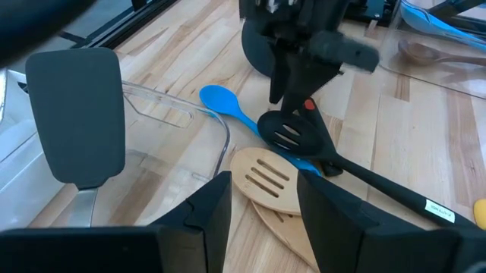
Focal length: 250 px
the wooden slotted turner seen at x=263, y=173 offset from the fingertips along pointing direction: 0.149 meters
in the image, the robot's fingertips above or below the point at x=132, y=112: Below
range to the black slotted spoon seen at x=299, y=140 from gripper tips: 0.188 meters
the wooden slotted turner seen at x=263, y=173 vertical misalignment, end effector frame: Down: 0.075 meters
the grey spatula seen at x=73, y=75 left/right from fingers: Left: 0.161 meters
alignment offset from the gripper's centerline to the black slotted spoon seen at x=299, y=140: Right: 0.053 meters; down: 0.045 meters
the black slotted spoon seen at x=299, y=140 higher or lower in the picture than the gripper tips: Higher
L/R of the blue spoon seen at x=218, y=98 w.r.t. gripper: Left
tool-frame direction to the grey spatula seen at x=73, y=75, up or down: Up
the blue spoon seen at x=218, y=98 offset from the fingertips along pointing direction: 0.248 meters
